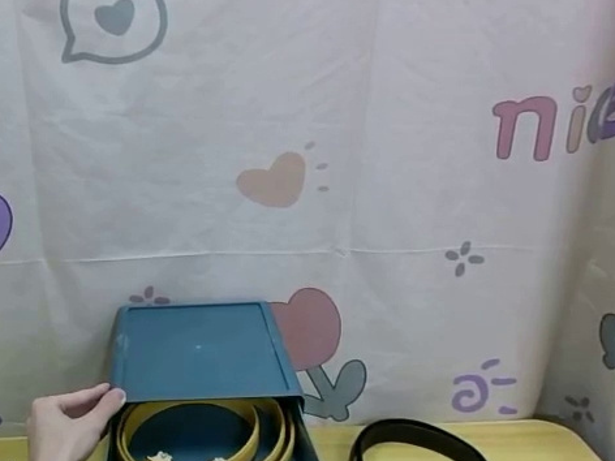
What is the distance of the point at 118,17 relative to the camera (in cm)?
59.6

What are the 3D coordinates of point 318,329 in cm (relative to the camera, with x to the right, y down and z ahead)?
(1.5, 14.1, 79.0)

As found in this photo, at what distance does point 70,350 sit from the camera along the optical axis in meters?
0.72

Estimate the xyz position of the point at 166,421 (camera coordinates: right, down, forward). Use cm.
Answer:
(-14.3, 22.2, 60.3)

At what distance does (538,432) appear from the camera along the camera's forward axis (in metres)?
0.89

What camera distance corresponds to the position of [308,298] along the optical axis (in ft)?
2.54

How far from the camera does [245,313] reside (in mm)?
712

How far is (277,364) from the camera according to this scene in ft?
2.02

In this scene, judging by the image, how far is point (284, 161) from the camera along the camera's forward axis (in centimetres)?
70.5

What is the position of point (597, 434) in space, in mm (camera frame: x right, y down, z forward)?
(392, 317, 918)

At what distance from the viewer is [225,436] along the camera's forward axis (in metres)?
0.60

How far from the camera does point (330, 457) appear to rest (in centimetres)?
79.1
